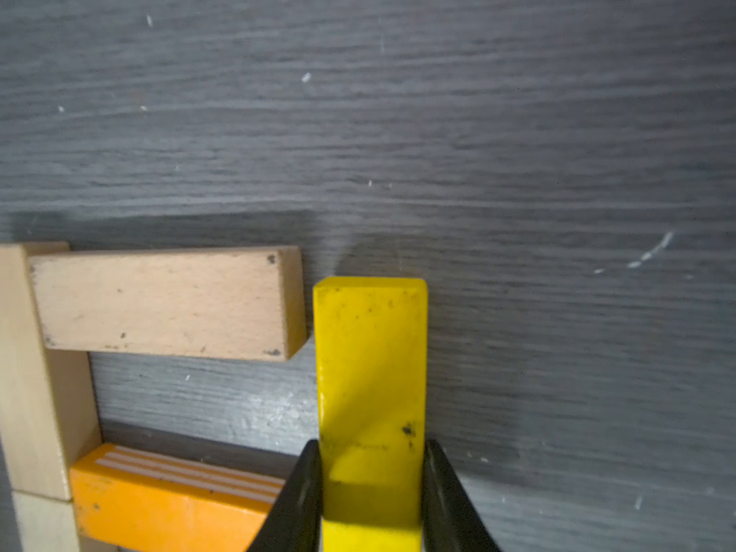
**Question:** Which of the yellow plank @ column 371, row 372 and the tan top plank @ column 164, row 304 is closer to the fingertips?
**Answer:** yellow plank

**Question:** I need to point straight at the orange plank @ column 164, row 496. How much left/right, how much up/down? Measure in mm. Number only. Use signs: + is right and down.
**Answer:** -75, 23

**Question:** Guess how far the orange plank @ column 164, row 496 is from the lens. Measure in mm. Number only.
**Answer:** 107

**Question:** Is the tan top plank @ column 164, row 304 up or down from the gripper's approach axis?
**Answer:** up

